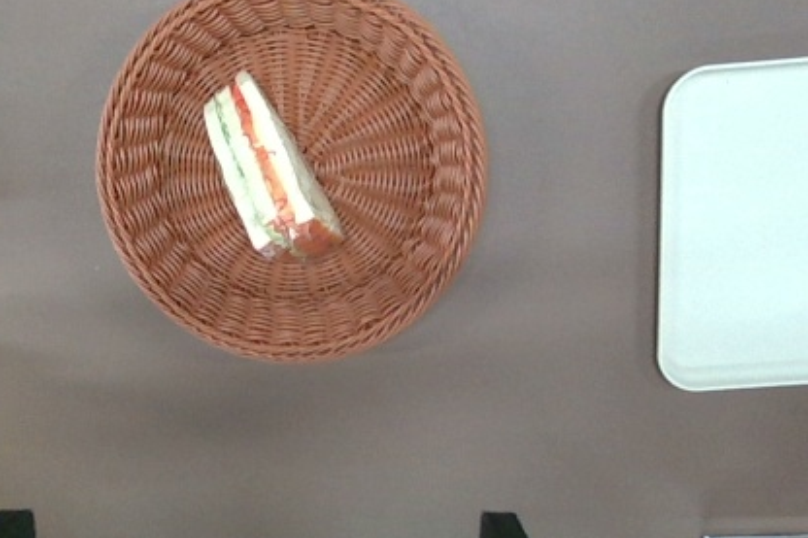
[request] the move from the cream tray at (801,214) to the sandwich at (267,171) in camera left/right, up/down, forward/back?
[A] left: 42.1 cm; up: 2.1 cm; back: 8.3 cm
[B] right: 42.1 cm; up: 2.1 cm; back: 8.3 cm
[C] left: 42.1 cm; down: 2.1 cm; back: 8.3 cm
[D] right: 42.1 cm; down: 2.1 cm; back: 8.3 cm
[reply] [A] left: 42.1 cm; up: 2.1 cm; back: 8.3 cm
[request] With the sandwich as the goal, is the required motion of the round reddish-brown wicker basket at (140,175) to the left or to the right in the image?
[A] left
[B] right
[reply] [B] right
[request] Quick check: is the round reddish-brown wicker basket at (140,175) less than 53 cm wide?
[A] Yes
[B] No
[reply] [A] Yes
